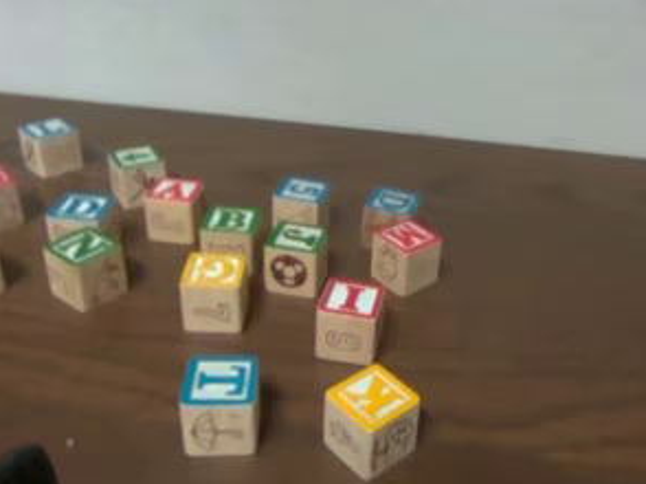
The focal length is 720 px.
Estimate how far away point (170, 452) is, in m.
0.307
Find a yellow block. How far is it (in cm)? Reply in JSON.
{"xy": [370, 394], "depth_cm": 30.5}
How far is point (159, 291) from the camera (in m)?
0.401
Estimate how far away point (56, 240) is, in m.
0.379
